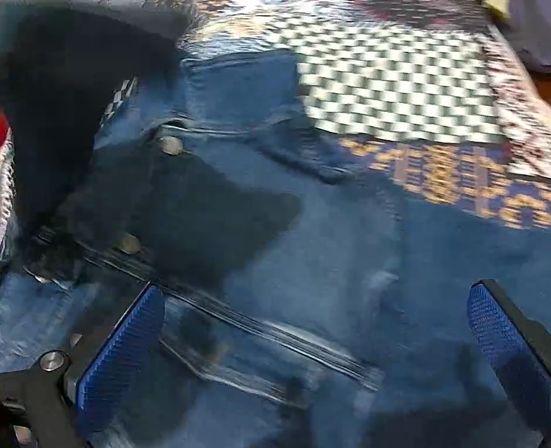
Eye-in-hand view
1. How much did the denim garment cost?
The price of the denim garment cannot be determined from the photo.
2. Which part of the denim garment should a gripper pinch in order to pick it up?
A raised fold or fabric edge
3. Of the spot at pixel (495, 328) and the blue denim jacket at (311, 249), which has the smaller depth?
spot at pixel (495, 328)
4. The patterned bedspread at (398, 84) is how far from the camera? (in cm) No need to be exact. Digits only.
36
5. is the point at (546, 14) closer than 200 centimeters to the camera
yes
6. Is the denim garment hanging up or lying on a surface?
Lying on a surface
